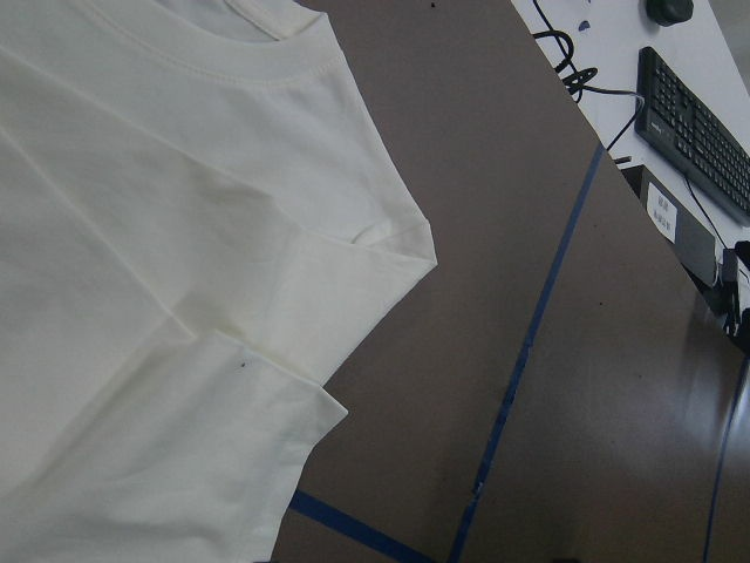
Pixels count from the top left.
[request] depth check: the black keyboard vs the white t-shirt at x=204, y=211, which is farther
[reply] black keyboard
